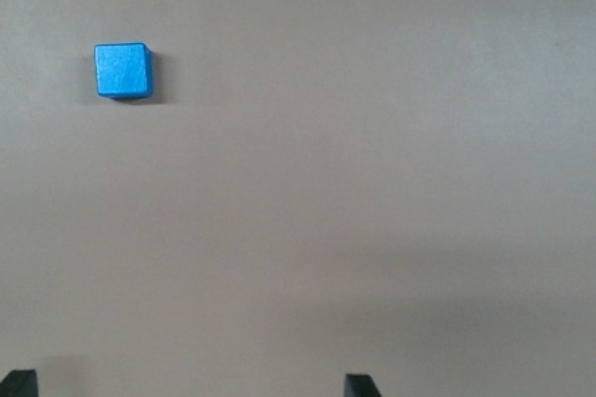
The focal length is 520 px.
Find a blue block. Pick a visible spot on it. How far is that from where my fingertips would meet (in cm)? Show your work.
Where the fingertips would meet: pixel (196, 386), depth ≈ 16.4 cm
Blue block: pixel (124, 66), depth ≈ 51.1 cm
Forward = object depth − fingertip depth = 51.1 − 16.4 = 34.7 cm
Right of the fingertips ≈ -9.4 cm
Down from the fingertips ≈ -18.8 cm
Distance = √(forward² + right² + down²) = √(34.7² + (-9.4)² + (-18.8)²) = 40.6 cm
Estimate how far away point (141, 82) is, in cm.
51.3
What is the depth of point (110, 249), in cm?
58.1
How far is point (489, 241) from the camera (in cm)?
58.5
